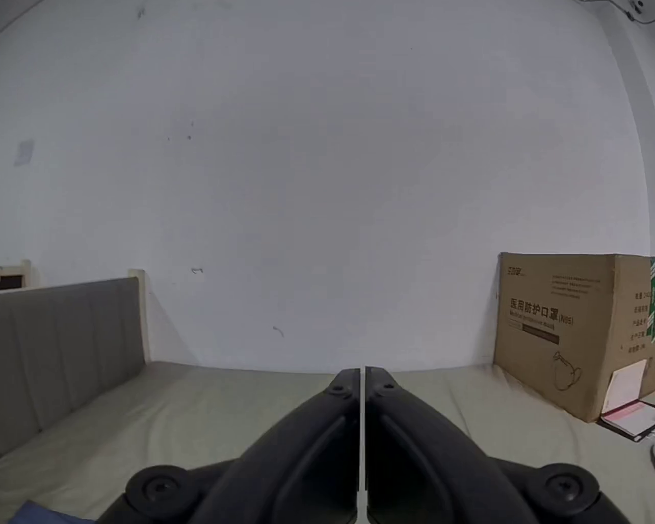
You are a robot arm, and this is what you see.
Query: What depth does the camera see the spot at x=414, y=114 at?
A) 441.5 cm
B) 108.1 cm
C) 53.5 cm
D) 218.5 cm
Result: B
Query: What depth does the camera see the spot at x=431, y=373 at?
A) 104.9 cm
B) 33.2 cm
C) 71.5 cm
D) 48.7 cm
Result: A
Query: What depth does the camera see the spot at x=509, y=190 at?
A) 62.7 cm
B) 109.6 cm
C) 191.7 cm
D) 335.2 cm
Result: B
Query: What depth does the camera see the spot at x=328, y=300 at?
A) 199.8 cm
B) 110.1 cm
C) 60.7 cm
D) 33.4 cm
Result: B
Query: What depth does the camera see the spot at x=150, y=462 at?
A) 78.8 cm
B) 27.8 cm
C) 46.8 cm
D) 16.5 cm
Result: C
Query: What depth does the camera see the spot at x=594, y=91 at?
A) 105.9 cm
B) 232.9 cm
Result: A
